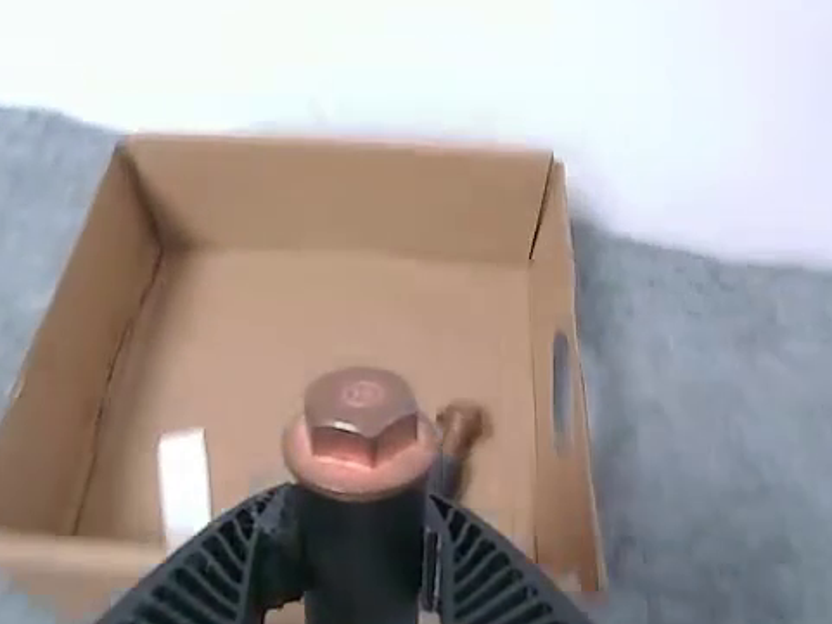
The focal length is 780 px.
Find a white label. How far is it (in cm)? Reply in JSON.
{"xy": [185, 472], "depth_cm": 31.9}
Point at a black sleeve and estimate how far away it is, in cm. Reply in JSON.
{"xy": [358, 579], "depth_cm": 11.8}
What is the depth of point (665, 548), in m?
0.311
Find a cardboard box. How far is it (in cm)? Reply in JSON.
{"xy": [336, 196], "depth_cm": 35.4}
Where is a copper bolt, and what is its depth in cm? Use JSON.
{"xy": [362, 432], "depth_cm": 10.4}
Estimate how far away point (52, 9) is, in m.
0.385
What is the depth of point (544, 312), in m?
0.343
